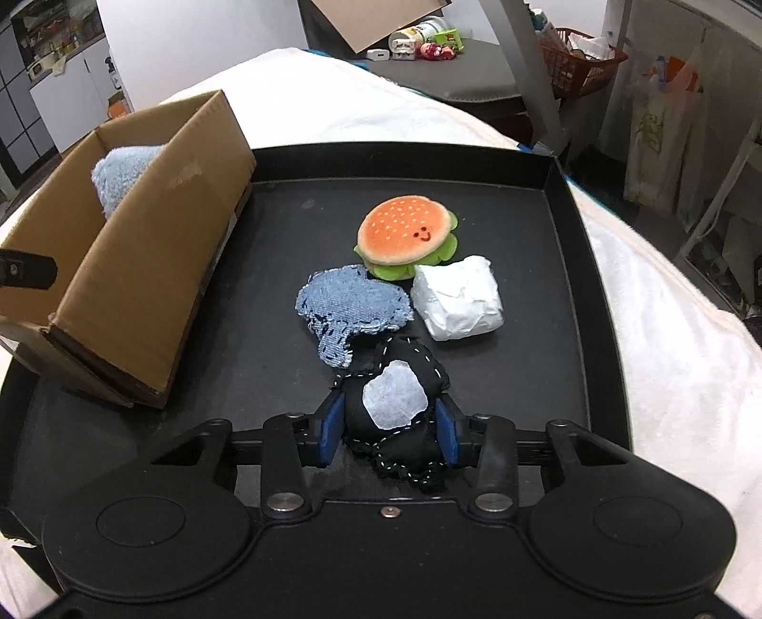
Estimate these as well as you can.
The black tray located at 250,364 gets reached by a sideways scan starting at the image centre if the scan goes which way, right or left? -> Left
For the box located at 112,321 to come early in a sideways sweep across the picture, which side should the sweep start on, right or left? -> Left
